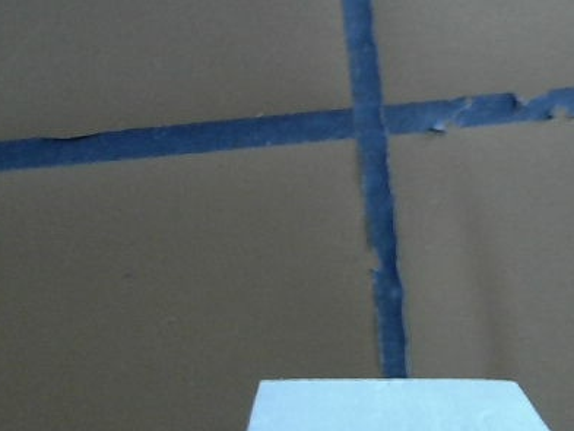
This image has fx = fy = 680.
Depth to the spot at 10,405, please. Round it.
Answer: 22 centimetres
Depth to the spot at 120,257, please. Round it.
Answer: 22 centimetres
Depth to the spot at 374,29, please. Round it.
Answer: 21 centimetres
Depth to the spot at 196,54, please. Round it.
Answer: 22 centimetres
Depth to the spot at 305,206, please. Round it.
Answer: 21 centimetres
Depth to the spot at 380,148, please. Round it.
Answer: 21 centimetres
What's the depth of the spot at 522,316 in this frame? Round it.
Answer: 21 centimetres
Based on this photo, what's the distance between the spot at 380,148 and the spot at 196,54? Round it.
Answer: 7 centimetres
